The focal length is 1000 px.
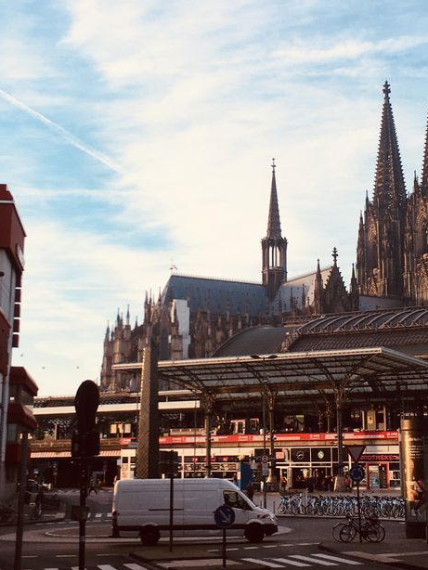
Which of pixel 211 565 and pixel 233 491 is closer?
pixel 211 565

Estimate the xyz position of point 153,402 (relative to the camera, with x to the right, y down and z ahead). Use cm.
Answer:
(-322, 626, 5375)

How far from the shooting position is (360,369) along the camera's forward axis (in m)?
77.1

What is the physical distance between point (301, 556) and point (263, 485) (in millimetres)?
48242

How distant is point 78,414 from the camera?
47.2 ft

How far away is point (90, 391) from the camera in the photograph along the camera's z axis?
46.5ft

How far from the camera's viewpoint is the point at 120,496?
34.7 meters

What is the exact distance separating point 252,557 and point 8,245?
42477 mm

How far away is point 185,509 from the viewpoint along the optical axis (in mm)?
34955

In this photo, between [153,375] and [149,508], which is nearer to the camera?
[149,508]

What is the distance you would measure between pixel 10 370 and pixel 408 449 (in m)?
47.1

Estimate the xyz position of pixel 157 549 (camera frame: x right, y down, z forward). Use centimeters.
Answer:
(-182, 849, 3253)

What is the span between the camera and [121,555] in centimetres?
3071

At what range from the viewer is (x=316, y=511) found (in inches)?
2239

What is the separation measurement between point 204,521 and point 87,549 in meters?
4.63

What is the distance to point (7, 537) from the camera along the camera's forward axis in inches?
1622

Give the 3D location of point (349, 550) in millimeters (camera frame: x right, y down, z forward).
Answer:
(4332, 8447, 32128)

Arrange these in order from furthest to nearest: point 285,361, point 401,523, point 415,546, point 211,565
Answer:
point 285,361 > point 401,523 > point 415,546 > point 211,565

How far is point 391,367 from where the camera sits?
76.7m

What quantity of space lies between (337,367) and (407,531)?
4111cm

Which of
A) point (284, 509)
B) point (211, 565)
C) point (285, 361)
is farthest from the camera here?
point (285, 361)

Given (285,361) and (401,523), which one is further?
(285,361)

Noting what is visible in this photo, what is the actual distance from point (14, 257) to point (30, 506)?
1801 centimetres
